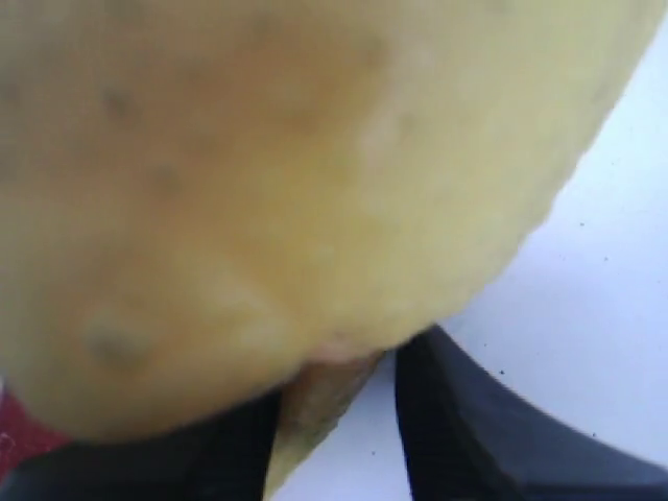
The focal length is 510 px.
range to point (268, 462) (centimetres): 10.9
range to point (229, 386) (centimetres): 7.0
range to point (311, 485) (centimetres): 14.5
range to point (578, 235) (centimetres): 12.4
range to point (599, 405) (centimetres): 13.6
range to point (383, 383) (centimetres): 13.6
